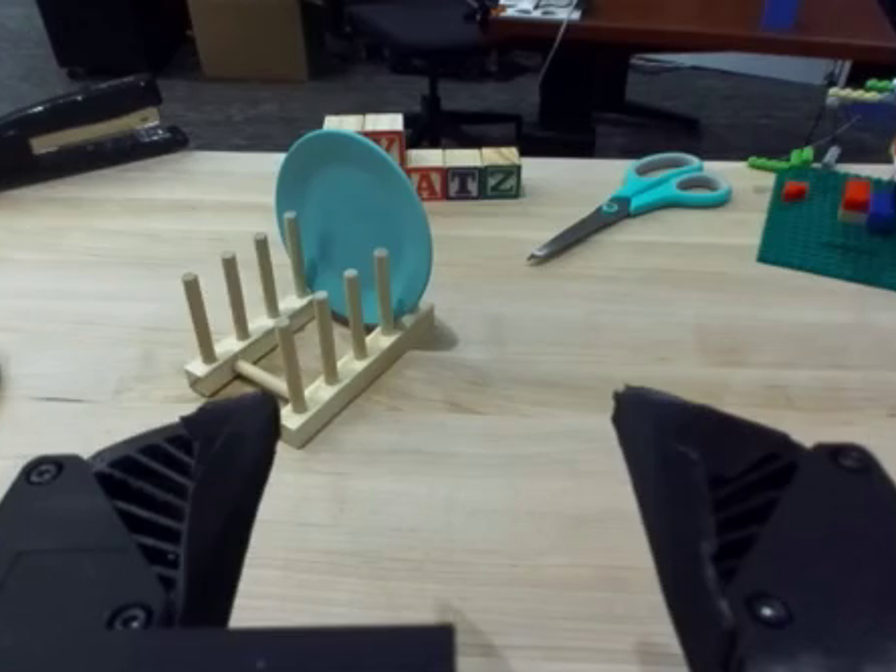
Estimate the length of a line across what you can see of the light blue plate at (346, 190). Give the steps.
Actual span ≈ 11.2 cm
Edge pixels: (309, 134), (400, 316)
Apparent span = √((400 - 309)² + (316 - 134)²) = 203 px
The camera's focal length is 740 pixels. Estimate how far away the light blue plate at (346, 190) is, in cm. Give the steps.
Distance = focal length × actual span / apparent span = 740 × 11.2 / 203 = 40.8 cm
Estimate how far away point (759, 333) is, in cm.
45.5
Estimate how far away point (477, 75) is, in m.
2.938
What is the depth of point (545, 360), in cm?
43.5
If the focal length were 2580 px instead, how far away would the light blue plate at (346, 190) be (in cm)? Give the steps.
Distance = focal length × actual span / apparent span = 2580 × 11.2 / 203 = 142.3 cm
